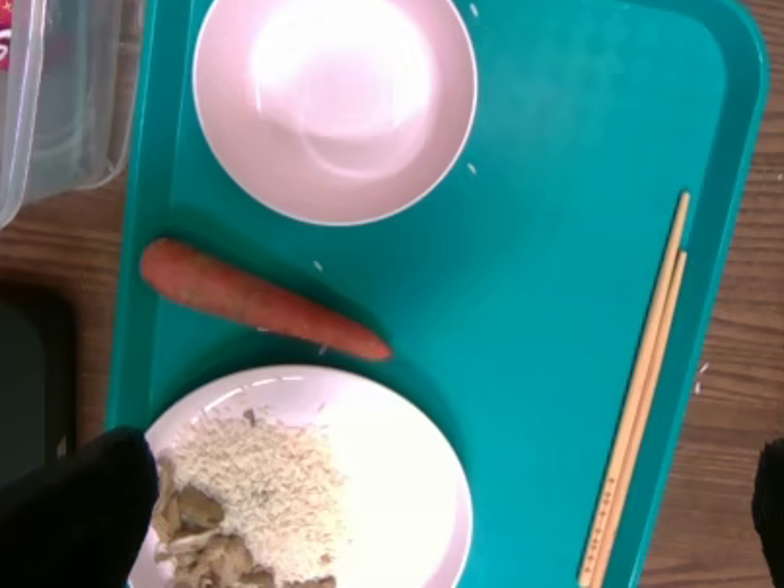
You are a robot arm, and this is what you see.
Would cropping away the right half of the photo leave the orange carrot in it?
yes
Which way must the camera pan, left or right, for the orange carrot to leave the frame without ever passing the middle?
right
